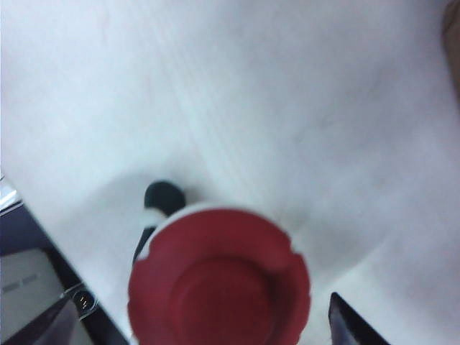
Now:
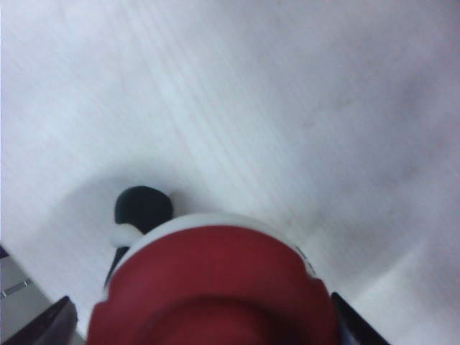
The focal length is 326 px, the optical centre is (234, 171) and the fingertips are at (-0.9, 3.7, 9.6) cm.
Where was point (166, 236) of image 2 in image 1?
[191, 215]
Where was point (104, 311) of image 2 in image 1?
[144, 266]
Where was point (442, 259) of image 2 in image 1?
[402, 255]
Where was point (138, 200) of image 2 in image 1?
[162, 190]
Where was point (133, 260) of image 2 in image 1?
[166, 230]
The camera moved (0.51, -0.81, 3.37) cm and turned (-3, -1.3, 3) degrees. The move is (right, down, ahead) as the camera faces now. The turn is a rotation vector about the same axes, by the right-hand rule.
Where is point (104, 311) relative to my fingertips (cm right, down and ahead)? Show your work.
Match in image 1: (144, 266)
Lens distortion: small
Without the rotation = (144, 266) rotated by (3, 1.3, -3) degrees = (158, 252)
Parallax in y = 252 - 311 = -59 px
Pixels from centre = 252 - 171 = 81 px
Depth = (focal length × move down - pixels from centre × move ahead) / parallax = (326 × (-0.81) - 81 × 3.37) / (-59) = (-264.06 - 272.97) / (-59) = -537.03 / (-59) = 9.1 cm
Right of the camera = (x - centre x) × depth / focal length = (104 - 234) × 9.1 / 326 = -3.6 cm
Down from the camera = (y - centre y) × depth / focal length = (311 - 171) × 9.1 / 326 = 3.9 cm
From the fingertips = (right, down, depth) - fingertips = (-3.6, 3.9, 9.1) - (-0.9, 3.7, 9.6) = (-2.7, 0.2, -0.5) cm
Between the fingers? maybe
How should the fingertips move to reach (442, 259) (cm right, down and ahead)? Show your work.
Match in image 1: (402, 255)
Lens distortion: small
Without the rotation = (402, 255) rotated by (3, 1.3, -3) degrees = (413, 229)
Parallax in y = 229 - 259 = -30 px
Pixels from centre = 229 - 171 = 58 px
Depth = (focal length × move down - pixels from centre × move ahead) / parallax = (326 × (-0.81) - 58 × 3.37) / (-30) = (-264.06 - 195.46) / (-30) = -459.52 / (-30) = 15.3 cm
Right of the camera = (x - centre x) × depth / focal length = (442 - 234) × 15.3 / 326 = 9.8 cm
Down from the camera = (y - centre y) × depth / focal length = (259 - 171) × 15.3 / 326 = 4.1 cm
From the fingertips = (right, down, depth) - fingertips = (9.8, 4.1, 15.3) - (-0.9, 3.7, 9.6) = (10.7, 0.4, 5.7) cm
Between the fingers? no
